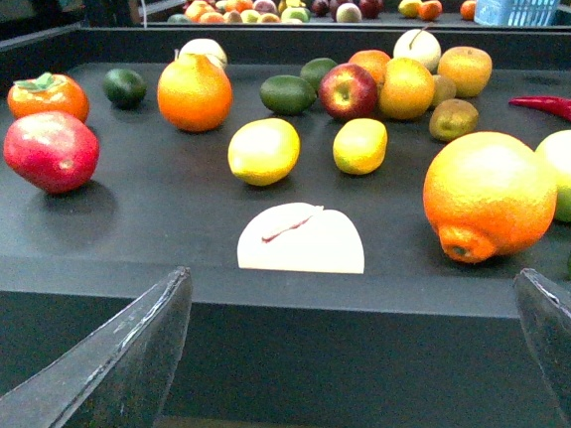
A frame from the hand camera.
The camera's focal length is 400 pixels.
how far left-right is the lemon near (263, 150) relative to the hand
Around 6.2 cm to the left.
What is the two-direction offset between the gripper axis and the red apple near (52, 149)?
To center the red apple near (52, 149) on the tool axis, the gripper moves 25.6 cm to the left and 7.7 cm down.
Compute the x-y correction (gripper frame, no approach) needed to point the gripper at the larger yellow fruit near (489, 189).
Move 10.4 cm to the right and 5.6 cm down.
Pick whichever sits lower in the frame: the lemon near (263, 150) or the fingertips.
The fingertips are lower in the frame.
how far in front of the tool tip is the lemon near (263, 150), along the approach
28.1 cm.
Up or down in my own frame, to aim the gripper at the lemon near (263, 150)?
In the tool frame, pointing straight at the lemon near (263, 150) requires the gripper to move down.
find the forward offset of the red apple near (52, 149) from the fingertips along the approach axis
Roughly 26.0 cm ahead of the tips.
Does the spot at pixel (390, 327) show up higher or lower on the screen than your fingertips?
In the frame, the spot at pixel (390, 327) appears lower than the fingertips.
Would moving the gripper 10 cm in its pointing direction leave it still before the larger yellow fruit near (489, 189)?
yes
